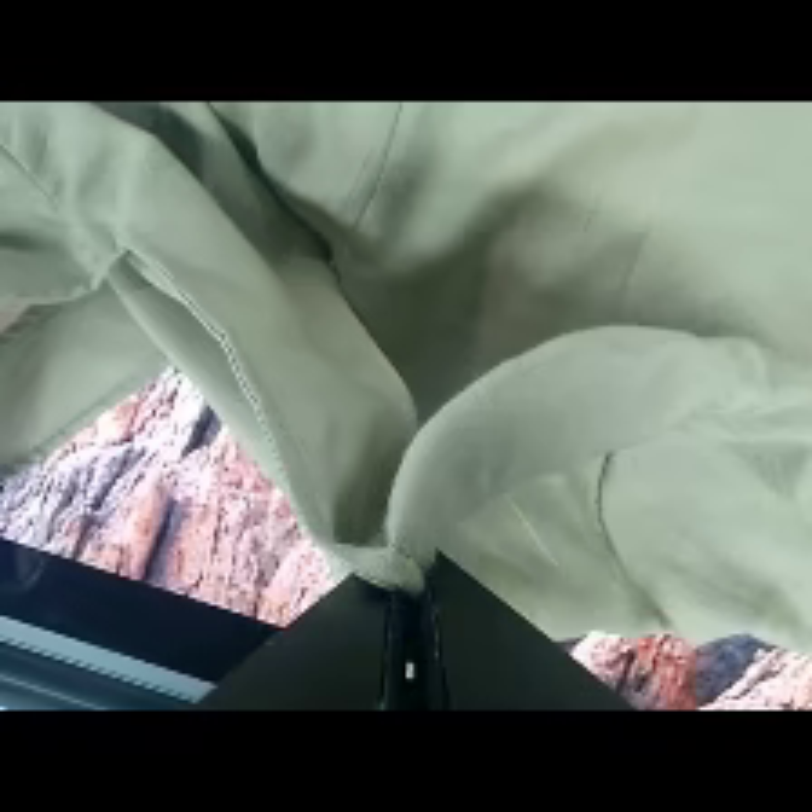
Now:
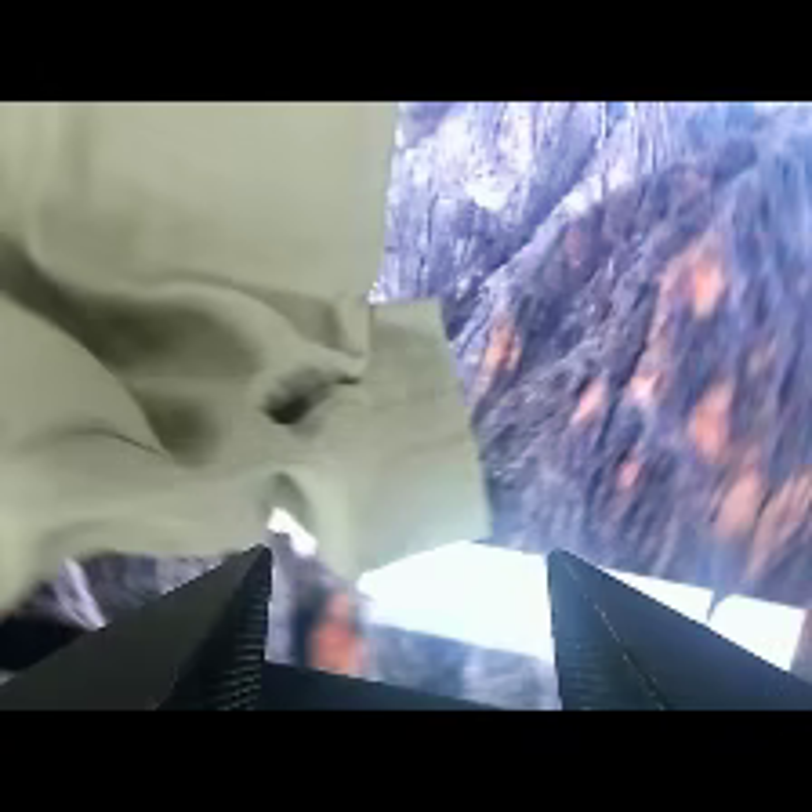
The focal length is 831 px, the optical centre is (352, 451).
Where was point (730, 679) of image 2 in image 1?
on the gripper
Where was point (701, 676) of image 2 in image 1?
on the gripper
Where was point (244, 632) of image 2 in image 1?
on the gripper
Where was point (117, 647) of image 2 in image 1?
on the gripper
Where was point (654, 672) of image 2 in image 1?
on the gripper
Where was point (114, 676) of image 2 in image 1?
on the gripper
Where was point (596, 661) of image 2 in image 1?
on the gripper
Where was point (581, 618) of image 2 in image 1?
on the gripper
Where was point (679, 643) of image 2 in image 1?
on the gripper
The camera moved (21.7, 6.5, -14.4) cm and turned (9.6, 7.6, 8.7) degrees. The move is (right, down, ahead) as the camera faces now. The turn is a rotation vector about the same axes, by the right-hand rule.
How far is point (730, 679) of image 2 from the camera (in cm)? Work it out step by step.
In image 1: it moves with the camera, so can't triangulate
Depth ≈ 10.7 cm
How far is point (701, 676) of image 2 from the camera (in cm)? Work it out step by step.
In image 1: it moves with the camera, so can't triangulate
Depth ≈ 10.8 cm
